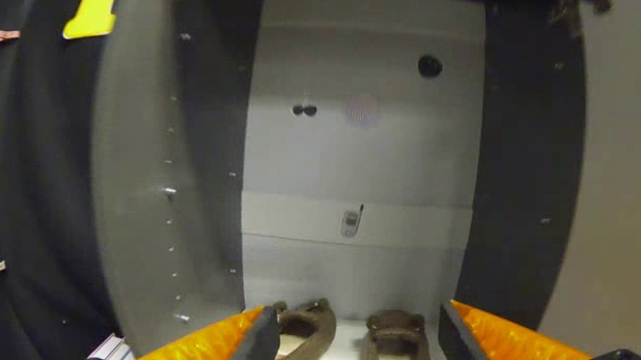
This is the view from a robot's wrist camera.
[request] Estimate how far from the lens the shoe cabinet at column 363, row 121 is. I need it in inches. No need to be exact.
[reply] 19
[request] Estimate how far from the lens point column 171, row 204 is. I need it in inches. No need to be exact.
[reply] 12
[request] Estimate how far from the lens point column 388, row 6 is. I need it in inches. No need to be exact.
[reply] 18
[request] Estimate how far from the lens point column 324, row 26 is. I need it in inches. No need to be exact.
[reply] 19
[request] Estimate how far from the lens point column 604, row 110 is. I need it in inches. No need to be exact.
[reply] 7
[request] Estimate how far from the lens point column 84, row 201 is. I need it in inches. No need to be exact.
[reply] 25
